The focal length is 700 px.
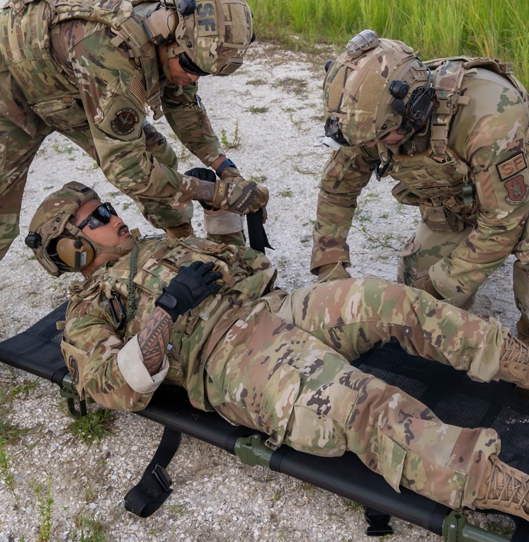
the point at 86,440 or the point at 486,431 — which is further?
the point at 86,440

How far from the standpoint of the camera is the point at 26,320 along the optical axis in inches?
156

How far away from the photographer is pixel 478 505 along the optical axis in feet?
7.46

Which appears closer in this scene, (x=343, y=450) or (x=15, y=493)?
(x=343, y=450)

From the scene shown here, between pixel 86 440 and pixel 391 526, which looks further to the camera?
pixel 86 440

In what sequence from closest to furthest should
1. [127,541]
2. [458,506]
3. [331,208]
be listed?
[458,506] → [127,541] → [331,208]

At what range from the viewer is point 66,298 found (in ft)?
13.3

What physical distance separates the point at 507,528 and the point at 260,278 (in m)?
1.33

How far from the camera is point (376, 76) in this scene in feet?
8.55

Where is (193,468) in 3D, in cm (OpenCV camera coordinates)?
(-30, 83, 295)

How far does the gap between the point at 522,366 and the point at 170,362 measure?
1329 millimetres

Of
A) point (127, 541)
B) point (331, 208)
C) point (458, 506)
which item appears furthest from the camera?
point (331, 208)

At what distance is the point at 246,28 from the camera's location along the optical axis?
275cm

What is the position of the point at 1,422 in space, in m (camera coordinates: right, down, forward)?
(-1.22, 0.70, 3.28)

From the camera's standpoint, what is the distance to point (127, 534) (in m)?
2.70

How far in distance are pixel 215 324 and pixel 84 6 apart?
4.48 ft

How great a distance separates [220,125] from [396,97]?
3374 millimetres

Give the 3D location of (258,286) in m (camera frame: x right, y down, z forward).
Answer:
(-0.03, 0.06, 2.91)

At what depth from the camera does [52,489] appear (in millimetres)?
2914

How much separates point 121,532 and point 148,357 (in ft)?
2.41

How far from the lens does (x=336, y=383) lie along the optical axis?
2.46m

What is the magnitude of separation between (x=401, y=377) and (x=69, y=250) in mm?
1489

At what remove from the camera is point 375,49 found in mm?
2663
